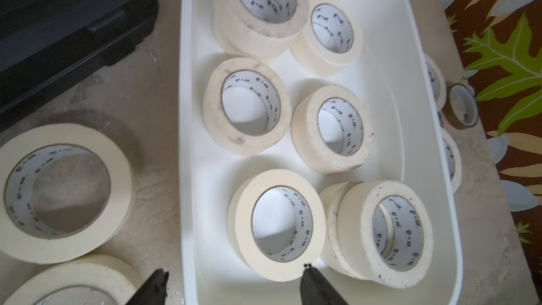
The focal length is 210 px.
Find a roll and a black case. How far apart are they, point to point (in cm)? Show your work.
Roll: at (10, 224), depth: about 17.8 cm
Black case: at (30, 31), depth: about 17.4 cm
Offset in the image plane: about 15.0 cm
Depth offset = 17.8 - 17.4 = 0.4 cm
Straight-line distance = sqrt(offset in the image plane^2 + depth offset^2) = sqrt(15.0^2 + 0.4^2) = 15.0 cm
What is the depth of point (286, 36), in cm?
25.3
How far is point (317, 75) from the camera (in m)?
0.350
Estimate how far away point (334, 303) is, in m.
0.072
